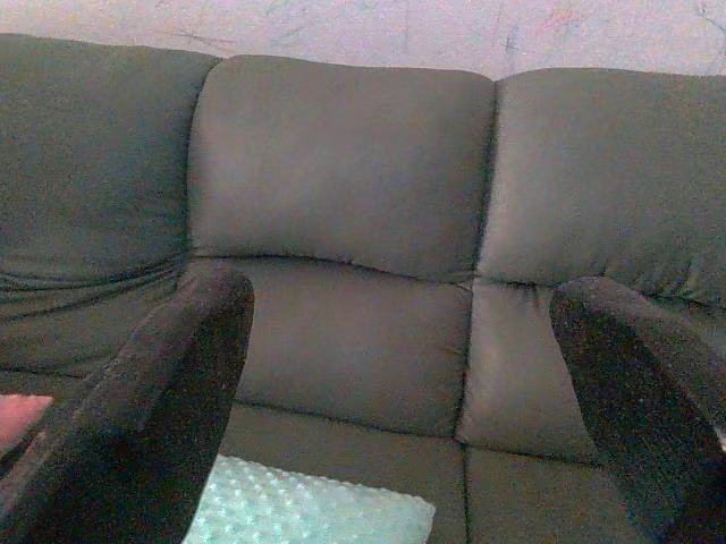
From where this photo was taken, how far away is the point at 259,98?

74.7 cm.

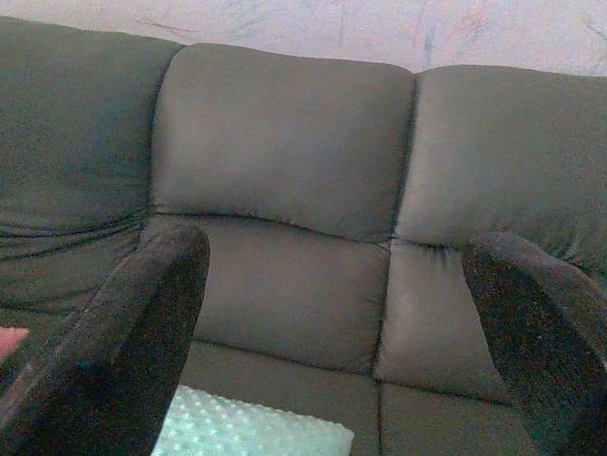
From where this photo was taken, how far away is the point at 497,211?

68.6 cm.

